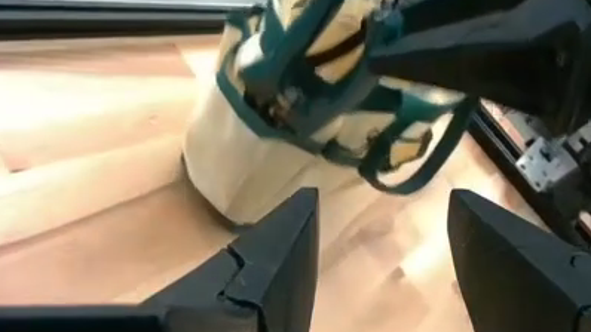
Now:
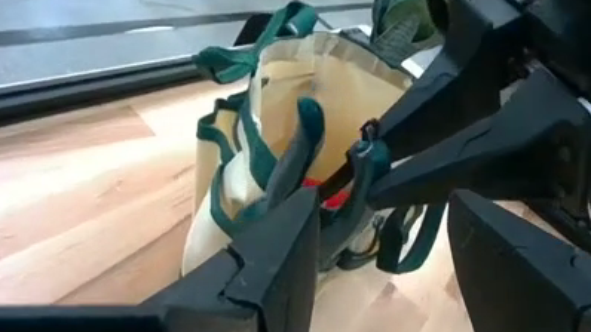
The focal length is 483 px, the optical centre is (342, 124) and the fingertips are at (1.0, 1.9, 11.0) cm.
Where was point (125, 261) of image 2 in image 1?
[149, 194]
